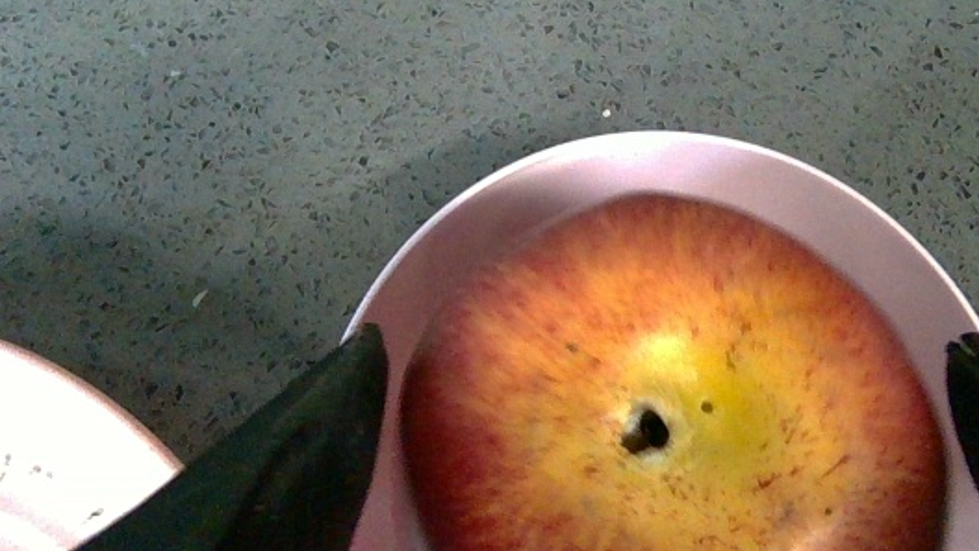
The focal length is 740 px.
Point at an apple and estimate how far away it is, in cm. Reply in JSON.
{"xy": [670, 429], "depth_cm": 8.2}
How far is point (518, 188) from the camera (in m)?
0.132
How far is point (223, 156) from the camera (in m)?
0.179
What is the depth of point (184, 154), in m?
0.179
